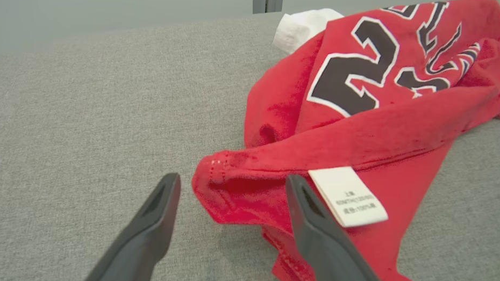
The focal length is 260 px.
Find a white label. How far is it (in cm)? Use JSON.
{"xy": [348, 195], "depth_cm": 12.1}
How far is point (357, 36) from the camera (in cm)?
16.7
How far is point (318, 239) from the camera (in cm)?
7.6
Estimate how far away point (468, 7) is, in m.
0.206
